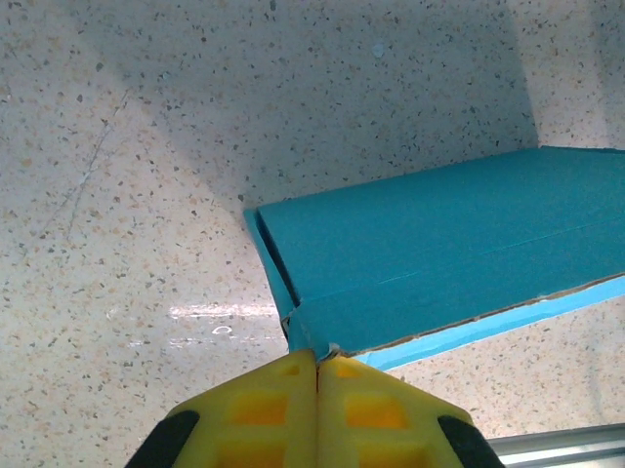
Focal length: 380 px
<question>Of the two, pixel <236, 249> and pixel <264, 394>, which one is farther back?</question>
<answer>Pixel <236, 249></answer>
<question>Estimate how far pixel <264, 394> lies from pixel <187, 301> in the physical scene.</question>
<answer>6.8 inches</answer>
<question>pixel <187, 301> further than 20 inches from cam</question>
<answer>No</answer>
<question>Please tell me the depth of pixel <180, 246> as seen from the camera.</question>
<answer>8.7 inches</answer>
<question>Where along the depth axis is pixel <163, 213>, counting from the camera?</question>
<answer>8.4 inches</answer>
